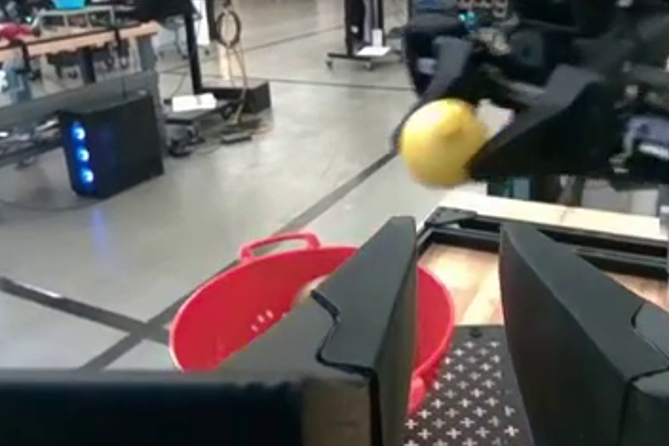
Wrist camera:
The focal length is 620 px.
Question: To centre the yellow fruit @ x=441, y=145 in a zoomed-in view, which direction should the image itself be dragged, left or right?
Answer: Left

Question: Moving your eyes upward from the bottom of the picture, which do you hit first: the yellow fruit @ x=441, y=145 or the red colander @ x=238, y=304?
Answer: The red colander

Question: Would pushing the red colander @ x=238, y=304 to the right, as seen from the camera, move it toward the yellow fruit @ x=441, y=145?
Answer: Yes

